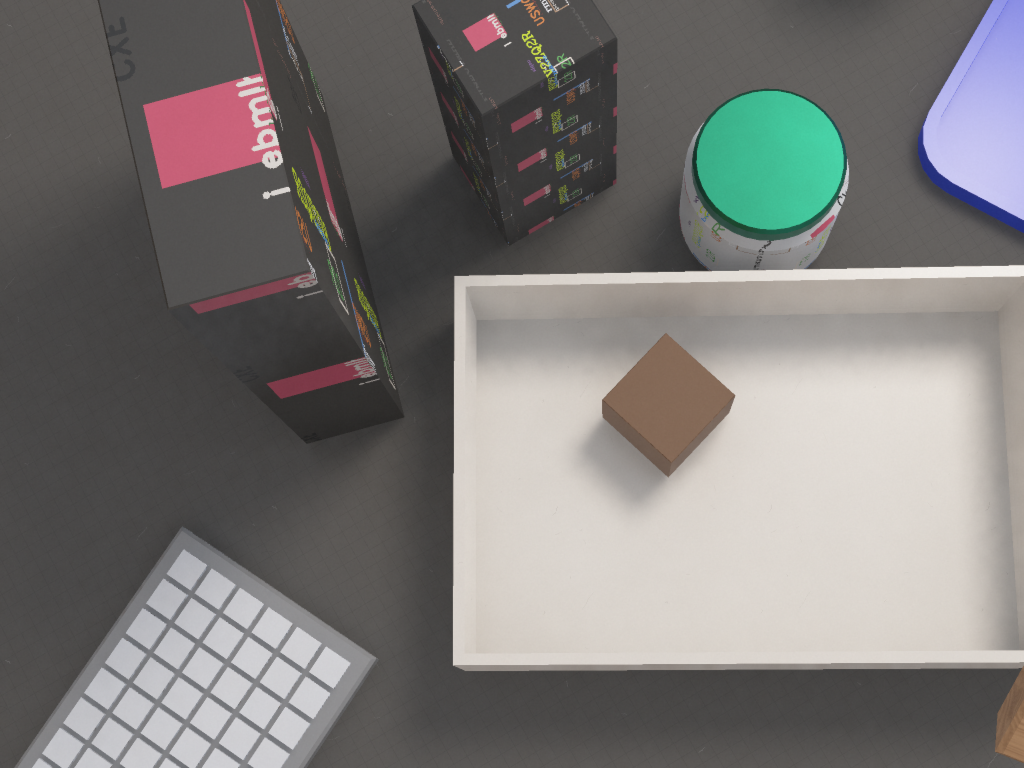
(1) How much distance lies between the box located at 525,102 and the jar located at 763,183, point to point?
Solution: 151 mm or so.
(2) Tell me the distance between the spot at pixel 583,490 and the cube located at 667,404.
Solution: I get 77 mm.
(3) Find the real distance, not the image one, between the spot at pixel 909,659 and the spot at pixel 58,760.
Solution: ~446 mm
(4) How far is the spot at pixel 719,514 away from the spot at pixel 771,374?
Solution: Roughly 83 mm in a straight line.
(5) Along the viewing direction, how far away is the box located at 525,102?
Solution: About 765 mm from the camera.
